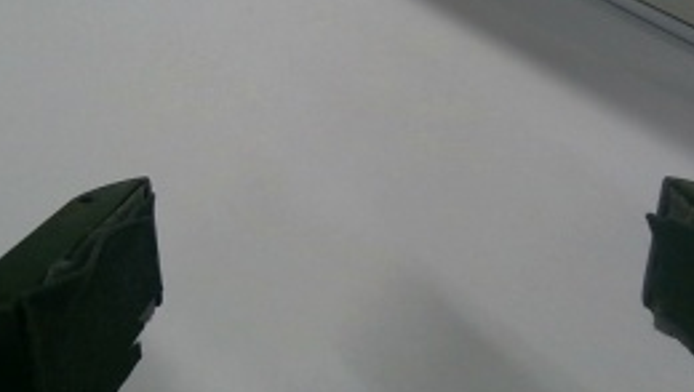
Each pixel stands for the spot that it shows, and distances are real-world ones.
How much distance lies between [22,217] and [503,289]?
13.5cm

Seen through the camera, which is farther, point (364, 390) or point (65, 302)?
point (364, 390)

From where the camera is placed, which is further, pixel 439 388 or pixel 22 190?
pixel 22 190

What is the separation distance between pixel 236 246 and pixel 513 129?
0.088 metres

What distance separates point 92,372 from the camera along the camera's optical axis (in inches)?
2.86

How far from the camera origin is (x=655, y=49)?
0.183 metres

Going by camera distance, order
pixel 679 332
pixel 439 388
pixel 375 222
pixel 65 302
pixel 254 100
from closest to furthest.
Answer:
pixel 65 302, pixel 679 332, pixel 439 388, pixel 375 222, pixel 254 100

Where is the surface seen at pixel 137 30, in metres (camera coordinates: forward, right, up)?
(0.202, -0.073, 0.058)

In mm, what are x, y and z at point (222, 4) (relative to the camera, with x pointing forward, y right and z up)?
(206, -45, 69)

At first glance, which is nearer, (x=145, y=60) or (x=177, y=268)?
(x=177, y=268)

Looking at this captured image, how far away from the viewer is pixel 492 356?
0.462 feet

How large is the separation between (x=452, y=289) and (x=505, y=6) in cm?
10.5

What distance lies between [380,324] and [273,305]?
2.8 centimetres

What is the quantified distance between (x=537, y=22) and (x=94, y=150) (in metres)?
0.149

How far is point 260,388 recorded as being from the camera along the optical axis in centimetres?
14.0

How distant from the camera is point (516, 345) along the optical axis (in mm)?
141

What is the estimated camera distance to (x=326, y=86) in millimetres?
184

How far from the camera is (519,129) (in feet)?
0.564

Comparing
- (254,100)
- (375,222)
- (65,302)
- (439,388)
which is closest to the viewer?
(65,302)

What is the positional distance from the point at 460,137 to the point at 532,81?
0.105 ft

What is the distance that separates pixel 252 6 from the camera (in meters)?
0.204

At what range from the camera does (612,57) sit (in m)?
0.183

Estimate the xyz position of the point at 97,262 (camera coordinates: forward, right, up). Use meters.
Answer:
(0.073, -0.031, -0.008)
